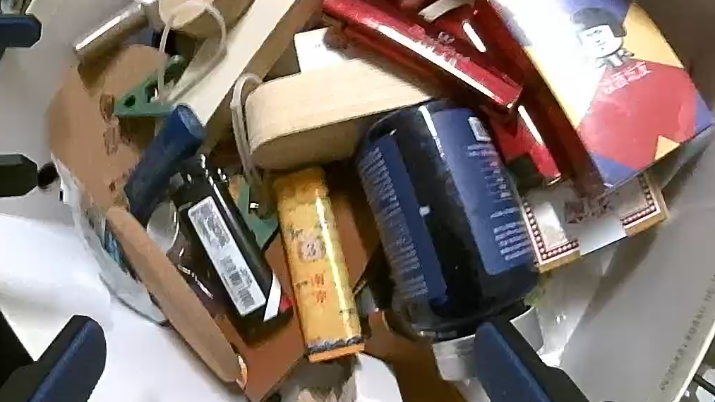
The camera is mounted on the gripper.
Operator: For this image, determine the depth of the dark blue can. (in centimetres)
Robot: 12.8 cm
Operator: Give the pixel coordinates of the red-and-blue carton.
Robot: <620, 63>
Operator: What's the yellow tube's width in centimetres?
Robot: 2.3 cm
